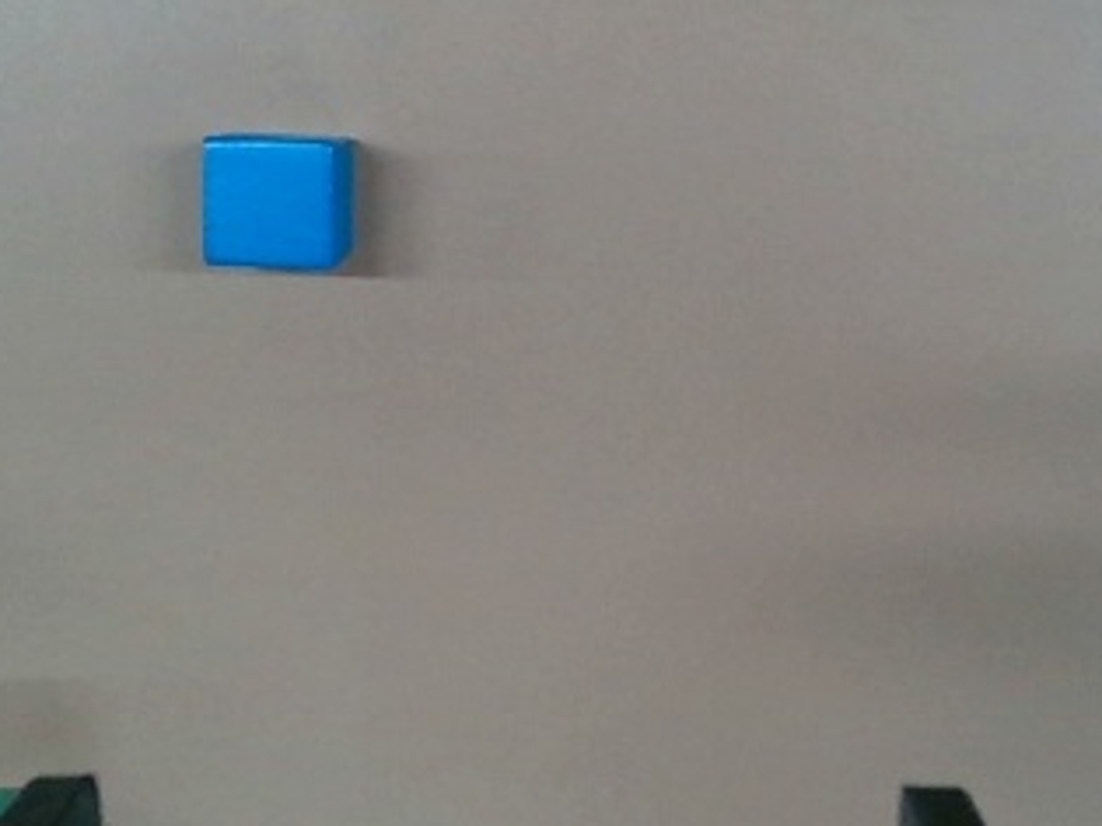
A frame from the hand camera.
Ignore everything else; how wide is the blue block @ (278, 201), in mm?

The true width of the blue block @ (278, 201) is 60 mm.

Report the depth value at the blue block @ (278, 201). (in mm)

The distance between the lens and the blue block @ (278, 201) is 514 mm.

